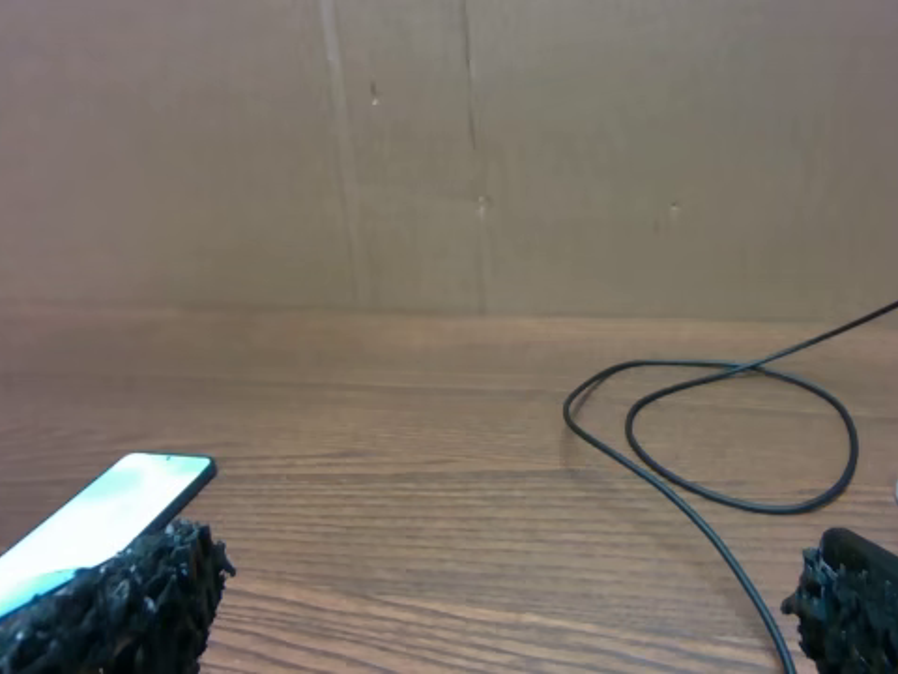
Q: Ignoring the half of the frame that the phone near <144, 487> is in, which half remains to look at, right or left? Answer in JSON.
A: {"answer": "right"}
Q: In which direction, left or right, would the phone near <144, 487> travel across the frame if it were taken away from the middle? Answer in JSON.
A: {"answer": "left"}
